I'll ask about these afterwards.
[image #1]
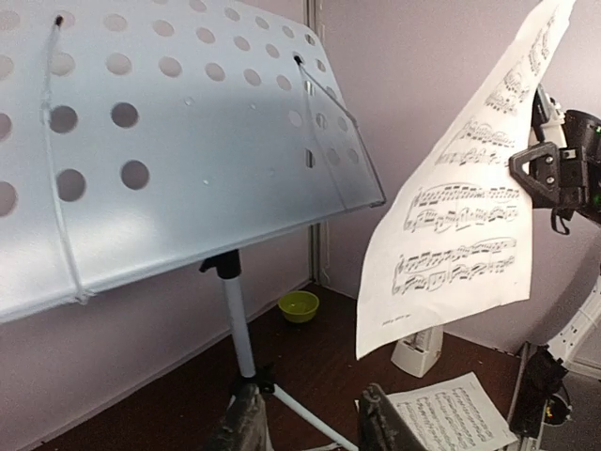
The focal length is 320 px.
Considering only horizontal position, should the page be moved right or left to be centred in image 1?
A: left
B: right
A
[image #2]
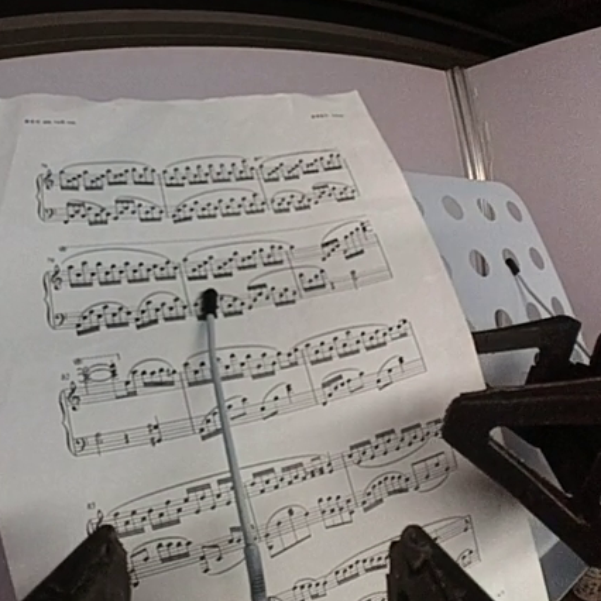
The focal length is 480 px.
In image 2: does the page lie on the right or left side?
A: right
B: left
B
